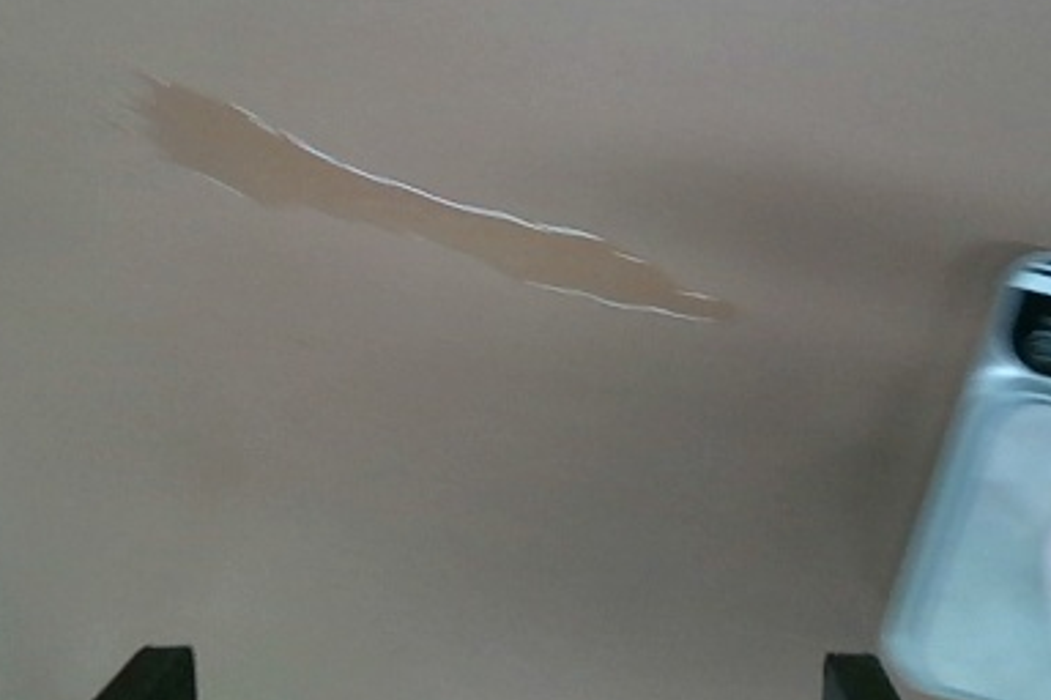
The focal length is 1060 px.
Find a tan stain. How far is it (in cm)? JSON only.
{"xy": [422, 209], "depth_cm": 46.6}
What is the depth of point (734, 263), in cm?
44.8
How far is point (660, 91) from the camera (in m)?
0.432
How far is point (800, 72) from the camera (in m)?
0.420
